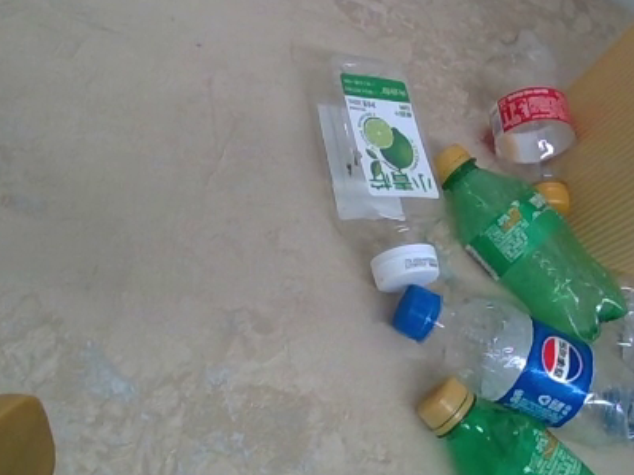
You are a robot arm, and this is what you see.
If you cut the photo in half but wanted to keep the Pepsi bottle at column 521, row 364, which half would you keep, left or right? Right
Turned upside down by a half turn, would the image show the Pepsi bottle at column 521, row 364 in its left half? Yes
